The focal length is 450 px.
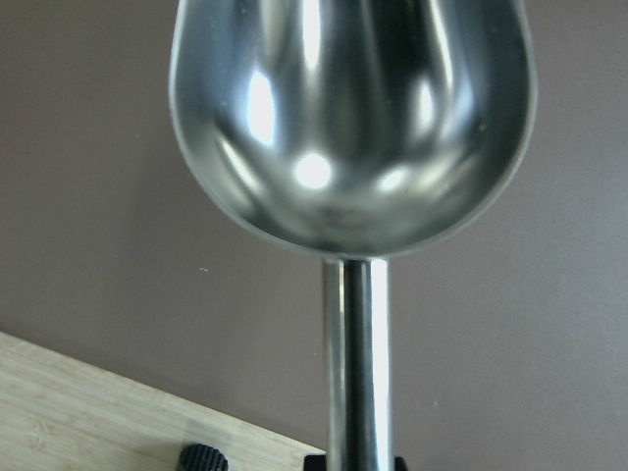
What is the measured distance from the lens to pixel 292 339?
316 mm

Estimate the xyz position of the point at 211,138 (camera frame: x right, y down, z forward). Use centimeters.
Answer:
(-2.9, -2.7, 12.9)

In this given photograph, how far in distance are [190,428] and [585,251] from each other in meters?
0.298

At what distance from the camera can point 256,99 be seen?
0.130 metres

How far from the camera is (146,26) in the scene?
0.939ft

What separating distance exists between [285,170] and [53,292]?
249mm

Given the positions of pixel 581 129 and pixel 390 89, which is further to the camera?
pixel 581 129

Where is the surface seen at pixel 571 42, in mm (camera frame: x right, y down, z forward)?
(169, -126, 299)

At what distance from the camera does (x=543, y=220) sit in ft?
1.027

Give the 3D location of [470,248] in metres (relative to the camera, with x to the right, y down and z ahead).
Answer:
(0.107, 0.010, 0.313)

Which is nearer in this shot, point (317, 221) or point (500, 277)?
point (317, 221)

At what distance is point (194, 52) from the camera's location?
0.128 m

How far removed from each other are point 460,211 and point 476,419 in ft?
0.838

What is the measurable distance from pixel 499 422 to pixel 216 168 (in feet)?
0.996

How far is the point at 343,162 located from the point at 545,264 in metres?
0.244

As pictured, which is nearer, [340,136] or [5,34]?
[340,136]

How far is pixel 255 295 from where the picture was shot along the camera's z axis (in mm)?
311

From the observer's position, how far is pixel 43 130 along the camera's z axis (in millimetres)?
291

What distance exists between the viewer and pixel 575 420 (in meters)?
0.334

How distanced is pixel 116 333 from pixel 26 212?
9.9 cm

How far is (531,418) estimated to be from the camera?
0.332 meters
